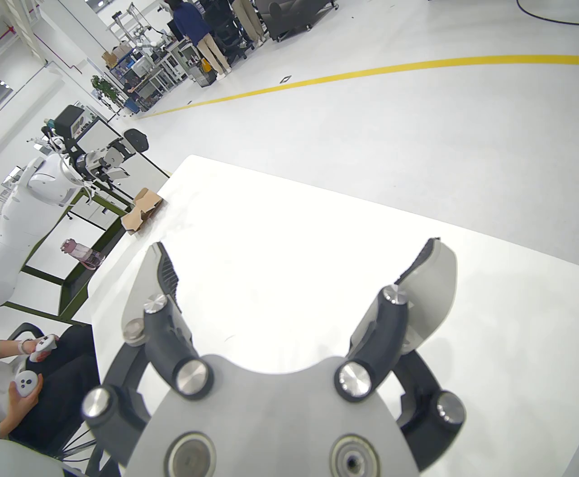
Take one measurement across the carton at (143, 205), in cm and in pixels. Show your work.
Real size ≈ 14.4 cm
Endpoints: (124, 227), (155, 193)
Size in pixels = √((155 - 124)² + (227 - 193)²) = 46 px
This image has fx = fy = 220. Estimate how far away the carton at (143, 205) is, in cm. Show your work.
Depth = focal length · real size / size in pixels = 220 · 14.4 / 46 = 68.9 cm
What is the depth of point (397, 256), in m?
0.276
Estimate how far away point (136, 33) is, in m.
3.585
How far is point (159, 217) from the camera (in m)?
0.670
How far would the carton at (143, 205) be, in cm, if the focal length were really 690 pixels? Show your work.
Depth = focal length · real size / size in pixels = 690 · 14.4 / 46 = 216.0 cm
